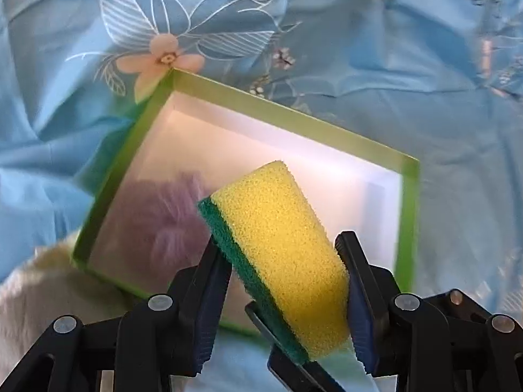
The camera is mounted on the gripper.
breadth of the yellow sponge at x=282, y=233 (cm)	3.1
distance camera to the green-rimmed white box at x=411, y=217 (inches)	11.8
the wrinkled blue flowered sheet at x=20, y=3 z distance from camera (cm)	17.1
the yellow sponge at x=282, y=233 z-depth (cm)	9.8
